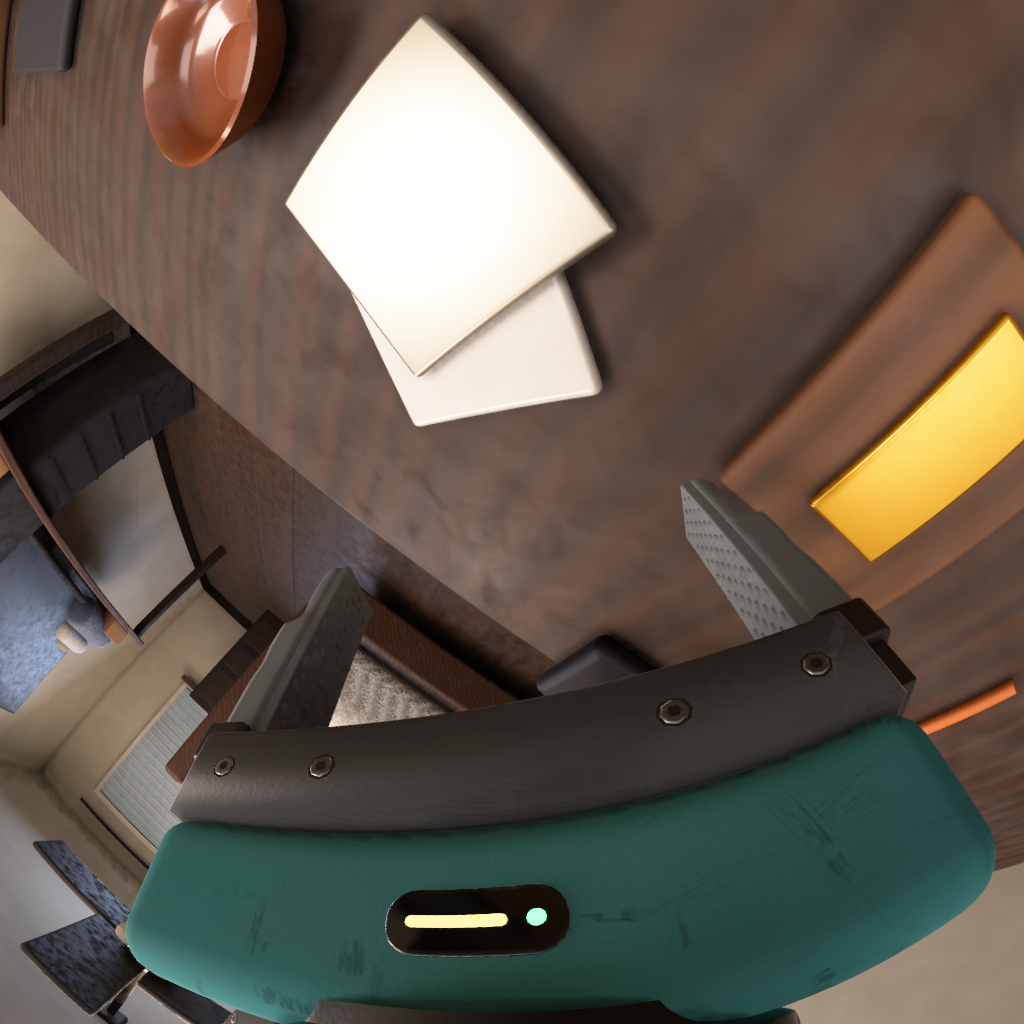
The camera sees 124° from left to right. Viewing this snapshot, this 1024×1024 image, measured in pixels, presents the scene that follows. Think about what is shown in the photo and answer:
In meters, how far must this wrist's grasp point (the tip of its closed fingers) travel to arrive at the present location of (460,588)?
0.168

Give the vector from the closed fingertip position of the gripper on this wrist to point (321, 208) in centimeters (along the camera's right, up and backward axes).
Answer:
(-8.2, 14.2, -1.0)

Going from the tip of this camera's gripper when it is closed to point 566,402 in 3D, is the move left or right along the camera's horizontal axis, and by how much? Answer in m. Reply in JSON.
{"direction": "right", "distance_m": 0.021}

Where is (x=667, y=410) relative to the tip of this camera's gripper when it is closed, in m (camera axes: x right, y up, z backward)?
(0.057, 0.052, -0.018)

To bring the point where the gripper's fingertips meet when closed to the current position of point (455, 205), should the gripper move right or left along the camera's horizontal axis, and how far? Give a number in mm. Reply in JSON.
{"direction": "left", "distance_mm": 21}

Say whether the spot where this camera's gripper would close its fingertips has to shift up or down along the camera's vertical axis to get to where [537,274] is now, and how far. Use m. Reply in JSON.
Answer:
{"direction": "up", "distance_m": 0.093}

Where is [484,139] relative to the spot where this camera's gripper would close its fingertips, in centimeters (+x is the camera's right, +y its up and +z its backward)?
(-1.0, 13.4, 3.1)

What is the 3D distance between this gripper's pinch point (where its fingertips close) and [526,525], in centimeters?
9.3

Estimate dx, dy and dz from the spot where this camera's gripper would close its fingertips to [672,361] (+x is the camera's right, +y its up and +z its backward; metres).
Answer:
(0.056, 0.067, -0.005)

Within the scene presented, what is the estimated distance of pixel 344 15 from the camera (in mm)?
108

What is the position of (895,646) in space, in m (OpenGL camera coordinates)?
(0.191, -0.067, -0.176)

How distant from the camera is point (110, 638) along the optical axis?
213.2cm

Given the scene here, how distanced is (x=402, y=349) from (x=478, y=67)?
0.119 meters

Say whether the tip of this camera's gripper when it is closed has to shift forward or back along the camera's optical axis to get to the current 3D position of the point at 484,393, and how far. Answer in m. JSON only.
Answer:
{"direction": "forward", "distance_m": 0.043}

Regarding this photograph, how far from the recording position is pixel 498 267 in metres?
0.150

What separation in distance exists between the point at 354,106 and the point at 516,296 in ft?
0.337

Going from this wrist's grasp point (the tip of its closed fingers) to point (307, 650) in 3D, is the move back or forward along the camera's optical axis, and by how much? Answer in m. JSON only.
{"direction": "back", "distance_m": 0.038}

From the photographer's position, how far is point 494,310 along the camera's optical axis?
0.162 metres

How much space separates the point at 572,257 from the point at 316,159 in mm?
119

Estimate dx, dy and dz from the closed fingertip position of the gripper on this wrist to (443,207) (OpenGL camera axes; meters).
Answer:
(-0.026, 0.121, 0.009)
